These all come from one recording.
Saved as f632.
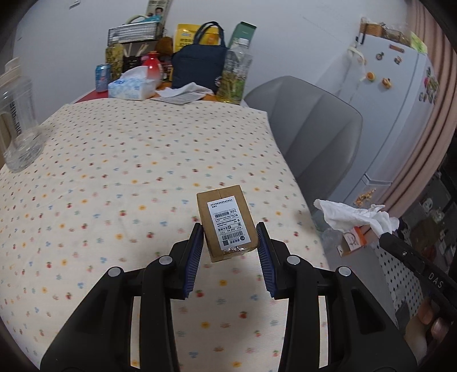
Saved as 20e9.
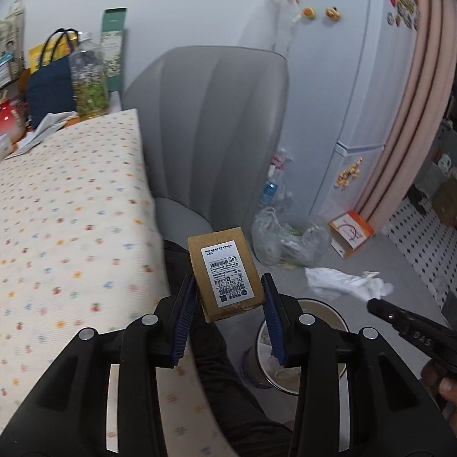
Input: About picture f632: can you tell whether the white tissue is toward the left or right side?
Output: left
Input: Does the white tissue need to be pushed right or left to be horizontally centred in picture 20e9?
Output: left
